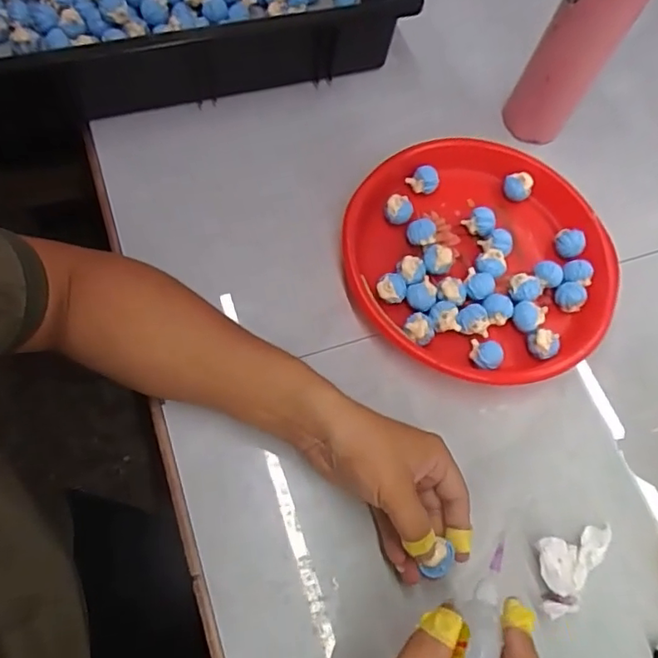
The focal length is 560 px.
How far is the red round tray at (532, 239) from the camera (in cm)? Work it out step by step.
Opposite edges: (341, 261), (619, 261)
Actual span ≈ 26.4 cm
Apparent span = 619 - 341 = 278 px
Distance = focal length · actual span / apparent span = 560 · 26.4 / 278 = 53.2 cm
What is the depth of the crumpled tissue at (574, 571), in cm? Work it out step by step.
Opposite edges: (553, 536), (553, 620)
Actual span ≈ 6.6 cm
Apparent span = 620 - 536 = 84 px
Distance = focal length · actual span / apparent span = 560 · 6.6 / 84 = 44.0 cm
